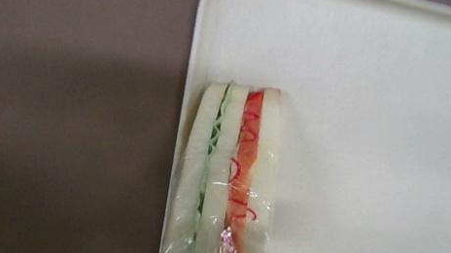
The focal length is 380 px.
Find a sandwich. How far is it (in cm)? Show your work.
Position in the image: (224, 206)
Endpoints: (171, 221), (267, 237)
Span in pixels = sqrt((267 - 171)**2 + (237 - 221)**2) = 97 px
Actual span ~ 4.9 cm
Distance = focal length * actual span / span in pixels = 380 * 4.9 / 97 = 19.2 cm
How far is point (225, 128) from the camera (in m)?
0.215
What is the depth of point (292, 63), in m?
0.241
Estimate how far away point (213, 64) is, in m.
0.239
